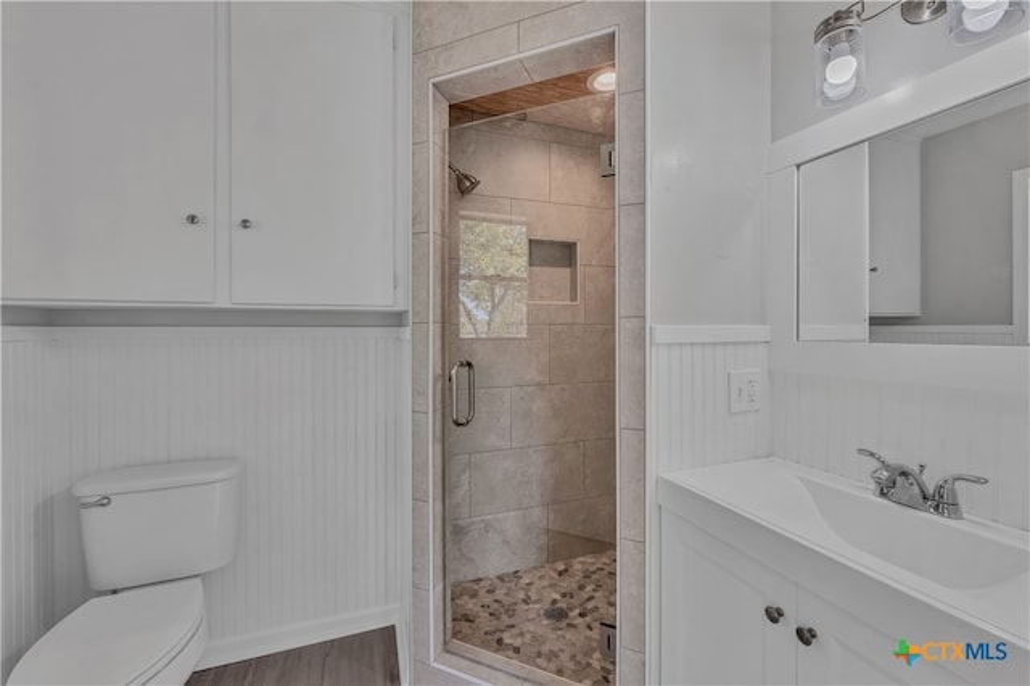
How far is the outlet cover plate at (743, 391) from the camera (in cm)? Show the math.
Opposite edges: (744, 369), (744, 413)
Physical size ≈ 13.2 cm
Size in pixels = 413 − 369 = 44 px
Focal length ≈ 470 px
Distance = focal length × physical size ÷ size in pixels = 470 × 13.2 ÷ 44 = 141.0 cm
